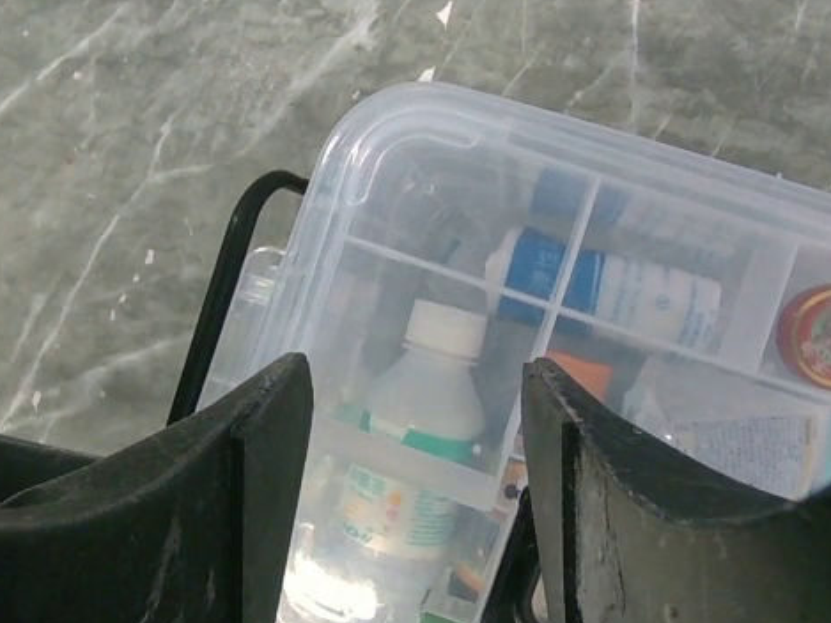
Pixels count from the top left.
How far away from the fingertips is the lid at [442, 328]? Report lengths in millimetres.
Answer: 16 millimetres
